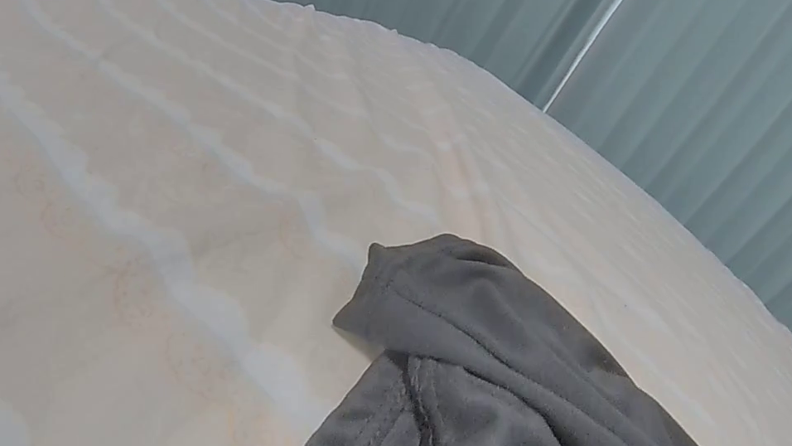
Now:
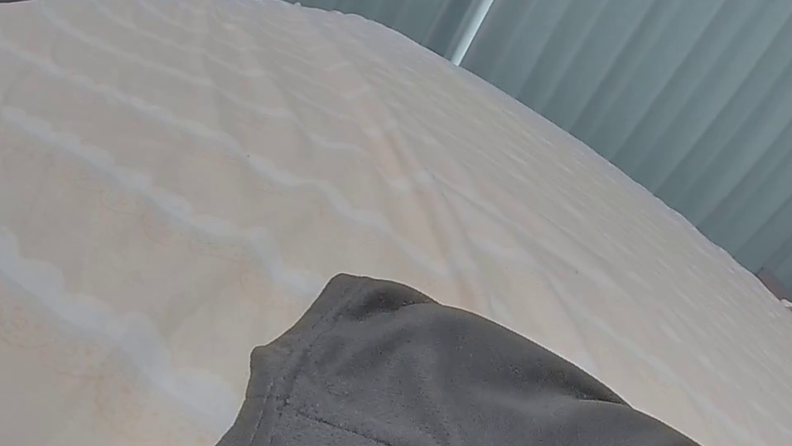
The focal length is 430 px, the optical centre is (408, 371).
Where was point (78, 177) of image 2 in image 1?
[155, 124]
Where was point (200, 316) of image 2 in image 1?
[233, 249]
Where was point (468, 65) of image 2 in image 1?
[552, 112]
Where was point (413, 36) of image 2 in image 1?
[503, 78]
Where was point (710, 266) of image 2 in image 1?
[770, 338]
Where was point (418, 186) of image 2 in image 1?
[476, 194]
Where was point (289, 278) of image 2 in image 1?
[327, 239]
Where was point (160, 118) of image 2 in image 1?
[242, 94]
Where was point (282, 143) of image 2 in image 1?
[351, 135]
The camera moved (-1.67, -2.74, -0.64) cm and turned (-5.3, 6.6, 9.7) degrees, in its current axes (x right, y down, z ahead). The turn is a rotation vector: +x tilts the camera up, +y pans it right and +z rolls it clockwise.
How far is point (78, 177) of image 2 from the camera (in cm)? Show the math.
Match in image 1: (155, 124)
Lens distortion: too large to triangulate
Estimated depth ≈ 16.7 cm
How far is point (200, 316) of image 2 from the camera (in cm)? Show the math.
Match in image 1: (233, 249)
Lens distortion: too large to triangulate
Estimated depth ≈ 15.3 cm
